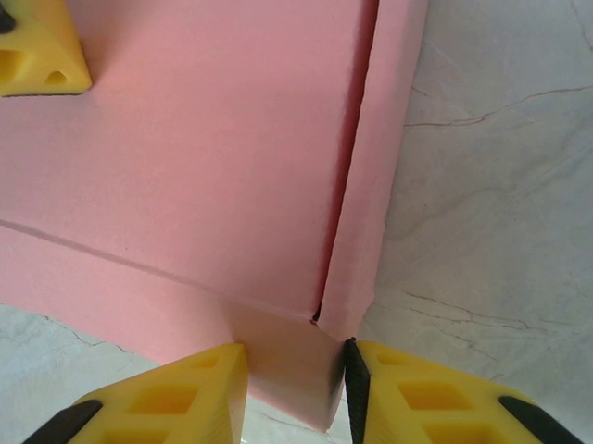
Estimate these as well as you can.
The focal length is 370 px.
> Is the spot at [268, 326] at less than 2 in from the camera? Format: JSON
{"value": false}
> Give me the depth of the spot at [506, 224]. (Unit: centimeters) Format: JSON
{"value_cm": 9.3}
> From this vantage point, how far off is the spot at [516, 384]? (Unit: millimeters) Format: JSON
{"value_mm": 96}
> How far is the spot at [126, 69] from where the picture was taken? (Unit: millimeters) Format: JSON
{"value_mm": 94}
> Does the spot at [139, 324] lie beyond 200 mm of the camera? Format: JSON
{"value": false}
